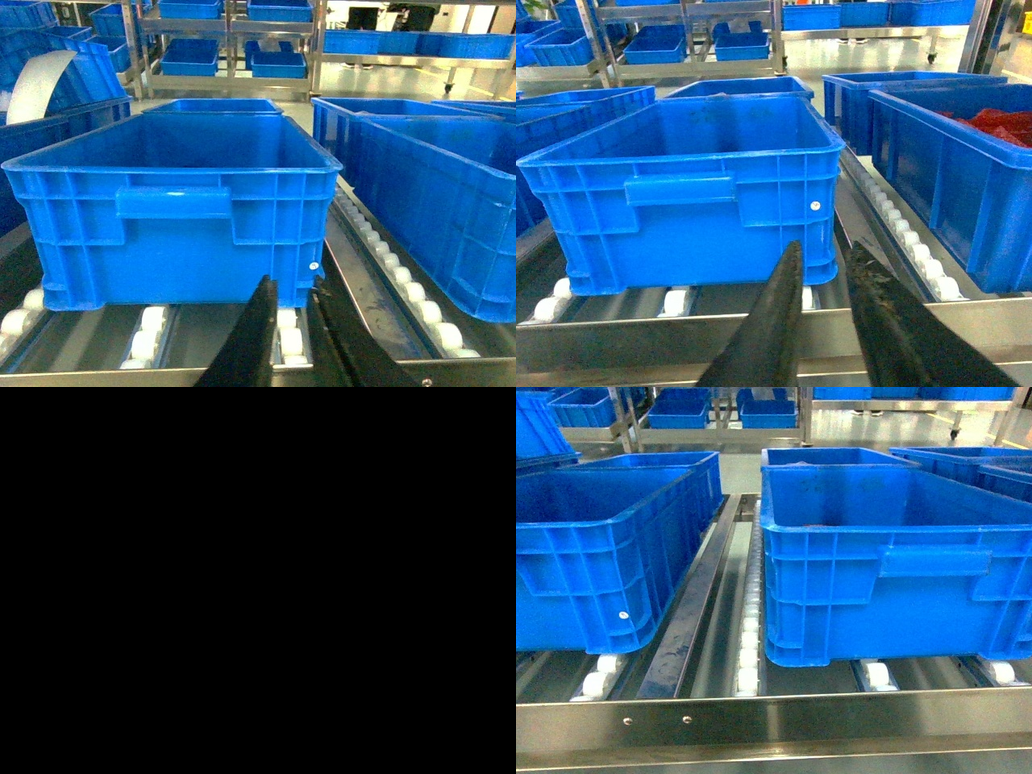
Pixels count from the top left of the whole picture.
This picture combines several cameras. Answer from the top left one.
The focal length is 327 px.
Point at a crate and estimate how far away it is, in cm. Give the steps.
Position in the image: (173, 226)
Opposite edges: (23, 207), (330, 202)
Size in the image = √((330 - 23)² + (207 - 202)²) = 307 px
Real size ≈ 29.9 cm
Depth = focal length · real size / size in the image = 327 · 29.9 / 307 = 31.8 cm
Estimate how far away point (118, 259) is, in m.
0.337
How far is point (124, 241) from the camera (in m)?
0.323
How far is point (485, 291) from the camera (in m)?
0.351
